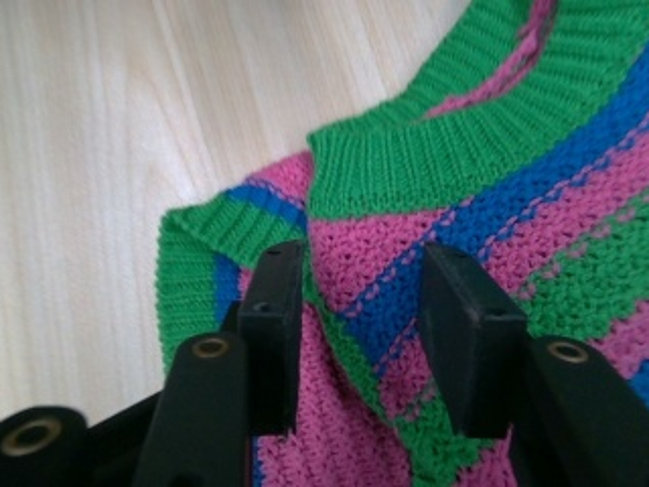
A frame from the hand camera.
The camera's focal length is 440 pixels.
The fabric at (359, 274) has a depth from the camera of 10 centimeters.
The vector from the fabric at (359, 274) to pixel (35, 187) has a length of 11 centimeters.
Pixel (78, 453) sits 5 centimeters from the camera.
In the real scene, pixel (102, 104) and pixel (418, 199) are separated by 11 centimeters, point to point.
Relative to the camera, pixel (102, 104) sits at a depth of 15 centimeters.
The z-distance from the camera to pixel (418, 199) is 10 centimeters.
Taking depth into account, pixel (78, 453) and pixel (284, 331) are 3 centimeters apart.
